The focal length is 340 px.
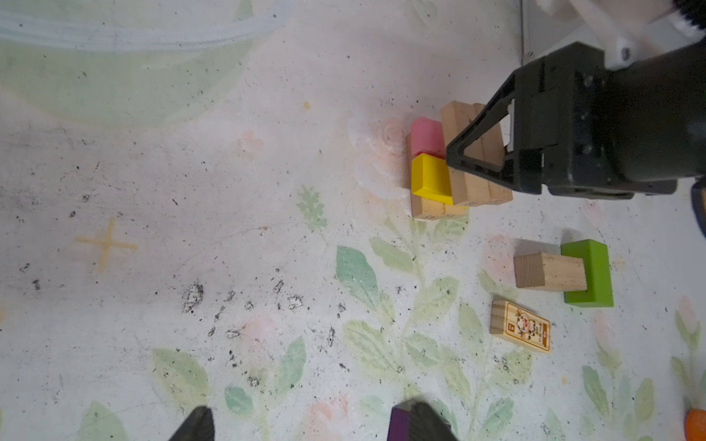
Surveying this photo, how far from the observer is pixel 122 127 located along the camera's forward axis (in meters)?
0.213

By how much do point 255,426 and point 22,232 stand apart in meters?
0.175

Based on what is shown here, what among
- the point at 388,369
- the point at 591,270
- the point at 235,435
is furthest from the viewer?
the point at 591,270

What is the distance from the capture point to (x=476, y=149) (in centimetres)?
27.7

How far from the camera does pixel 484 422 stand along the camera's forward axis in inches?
11.84

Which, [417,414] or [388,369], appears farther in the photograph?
[388,369]

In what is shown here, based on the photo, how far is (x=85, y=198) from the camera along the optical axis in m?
0.194

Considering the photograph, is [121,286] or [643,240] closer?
[121,286]

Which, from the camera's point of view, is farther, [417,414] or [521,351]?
[521,351]

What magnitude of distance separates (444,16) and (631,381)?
42.8cm

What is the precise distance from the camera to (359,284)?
27.3cm

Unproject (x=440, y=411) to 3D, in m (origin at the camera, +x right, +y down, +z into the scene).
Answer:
(0.069, 0.144, 0.282)

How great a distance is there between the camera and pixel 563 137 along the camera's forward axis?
0.599ft

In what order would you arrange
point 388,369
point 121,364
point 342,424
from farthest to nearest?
point 388,369 > point 342,424 > point 121,364

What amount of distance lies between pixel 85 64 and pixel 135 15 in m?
0.052

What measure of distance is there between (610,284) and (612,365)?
3.53 inches

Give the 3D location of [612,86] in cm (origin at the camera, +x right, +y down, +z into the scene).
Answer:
(12.8, -6.2, 19.1)

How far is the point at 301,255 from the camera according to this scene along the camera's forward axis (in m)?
0.254

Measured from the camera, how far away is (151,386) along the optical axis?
189mm

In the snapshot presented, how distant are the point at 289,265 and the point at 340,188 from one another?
7.5 cm

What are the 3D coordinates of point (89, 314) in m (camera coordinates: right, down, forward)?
(-0.153, 0.051, 0.181)

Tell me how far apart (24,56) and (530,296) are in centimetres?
45.0

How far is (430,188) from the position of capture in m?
0.292
